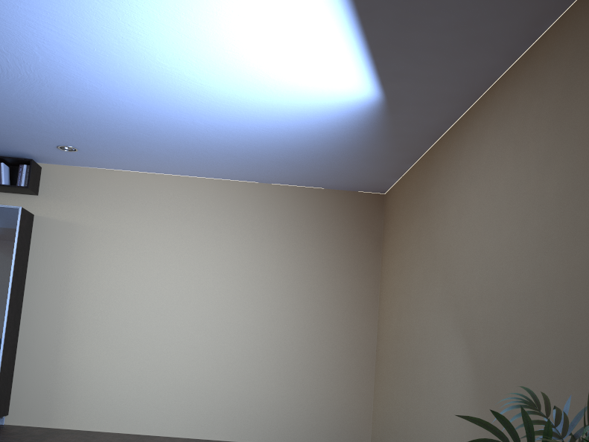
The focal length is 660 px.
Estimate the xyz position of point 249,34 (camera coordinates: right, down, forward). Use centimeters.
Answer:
(-28, -117, 420)

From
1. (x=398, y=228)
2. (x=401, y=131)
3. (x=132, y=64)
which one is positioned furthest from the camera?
(x=398, y=228)

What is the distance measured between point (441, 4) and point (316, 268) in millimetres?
4458

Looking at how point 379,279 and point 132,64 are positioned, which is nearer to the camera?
point 132,64

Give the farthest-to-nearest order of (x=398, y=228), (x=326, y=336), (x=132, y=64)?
(x=326, y=336)
(x=398, y=228)
(x=132, y=64)

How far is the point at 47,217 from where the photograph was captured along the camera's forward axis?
300 inches

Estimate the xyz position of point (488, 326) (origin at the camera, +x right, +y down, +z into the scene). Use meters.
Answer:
(1.26, 0.69, 4.31)

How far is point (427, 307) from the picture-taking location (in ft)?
18.9

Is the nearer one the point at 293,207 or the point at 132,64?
the point at 132,64

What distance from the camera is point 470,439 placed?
4.41m

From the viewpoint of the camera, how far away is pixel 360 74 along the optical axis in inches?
185

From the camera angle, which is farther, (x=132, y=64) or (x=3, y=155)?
(x=3, y=155)

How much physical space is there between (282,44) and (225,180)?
12.2 ft

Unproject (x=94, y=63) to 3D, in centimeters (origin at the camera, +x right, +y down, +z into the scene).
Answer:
(-145, -114, 480)

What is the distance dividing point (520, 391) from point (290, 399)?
162 inches

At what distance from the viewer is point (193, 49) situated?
4462 mm

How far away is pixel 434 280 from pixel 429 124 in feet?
4.29

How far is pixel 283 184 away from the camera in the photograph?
26.0 feet

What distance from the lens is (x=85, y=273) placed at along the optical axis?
754 cm

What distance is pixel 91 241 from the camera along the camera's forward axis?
7613mm

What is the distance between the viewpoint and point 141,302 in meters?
7.54

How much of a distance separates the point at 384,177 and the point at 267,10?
12.0ft

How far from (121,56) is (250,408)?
4.36m
